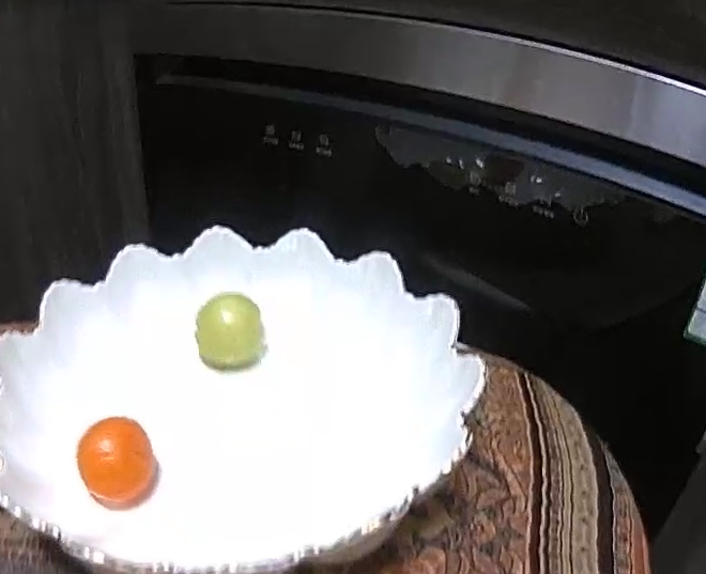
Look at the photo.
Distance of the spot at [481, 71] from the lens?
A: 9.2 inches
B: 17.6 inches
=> B: 17.6 inches
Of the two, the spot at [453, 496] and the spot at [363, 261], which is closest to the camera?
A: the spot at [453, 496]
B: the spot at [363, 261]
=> A: the spot at [453, 496]
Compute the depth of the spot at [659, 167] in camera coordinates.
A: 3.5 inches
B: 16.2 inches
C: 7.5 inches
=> B: 16.2 inches
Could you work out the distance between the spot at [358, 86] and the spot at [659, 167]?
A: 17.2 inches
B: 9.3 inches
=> B: 9.3 inches
